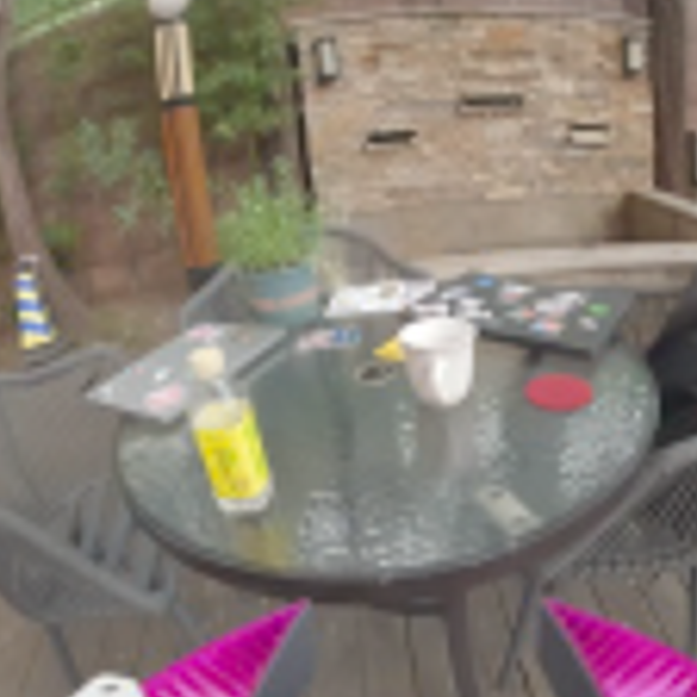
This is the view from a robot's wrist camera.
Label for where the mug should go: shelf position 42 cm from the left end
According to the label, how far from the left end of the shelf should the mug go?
The mug should go 42 cm from the left end of the shelf.
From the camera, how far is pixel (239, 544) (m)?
0.52
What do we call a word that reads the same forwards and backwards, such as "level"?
A word that reads the same in both directions is called a palindrome.
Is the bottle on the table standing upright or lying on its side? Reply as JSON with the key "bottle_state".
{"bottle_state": "upright"}
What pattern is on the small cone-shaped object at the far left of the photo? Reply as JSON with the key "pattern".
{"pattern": "stripes"}
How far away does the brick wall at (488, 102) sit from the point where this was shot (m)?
3.28
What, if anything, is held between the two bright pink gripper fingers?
Nothing
